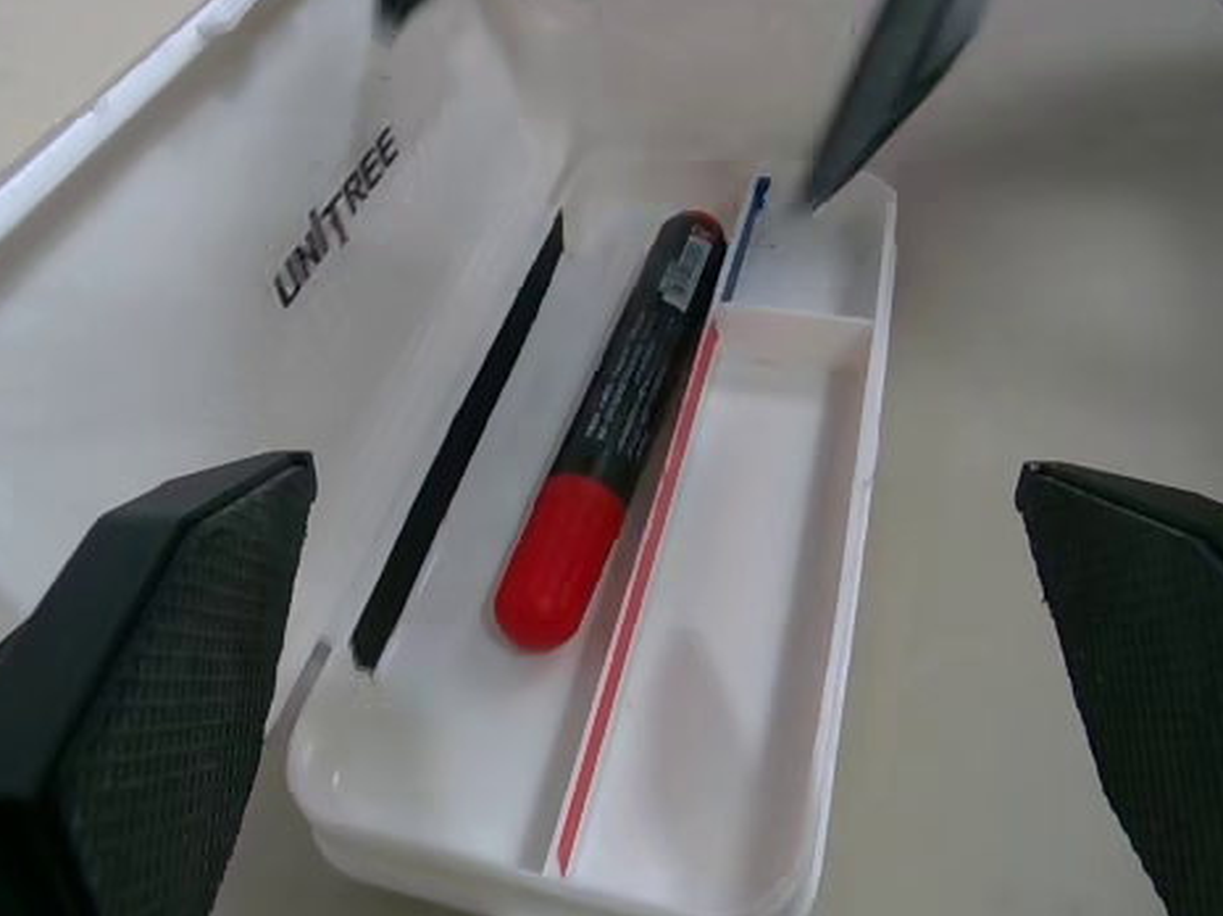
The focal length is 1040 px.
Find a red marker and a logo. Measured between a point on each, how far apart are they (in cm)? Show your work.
Red marker: at (558, 559), depth ≈ 20.0 cm
Logo: at (330, 230), depth ≈ 20.6 cm
Difference across the image ≈ 7.9 cm
Depth difference = 20.6 - 20.0 = 0.6 cm
Total distance = sqrt(difference across the image^2 + depth difference^2) = sqrt(7.9^2 + 0.6^2) = 7.9 cm
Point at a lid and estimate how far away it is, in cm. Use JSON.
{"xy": [272, 248], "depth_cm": 18.7}
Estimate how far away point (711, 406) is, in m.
0.23
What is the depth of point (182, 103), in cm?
16.4
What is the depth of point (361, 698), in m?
0.19
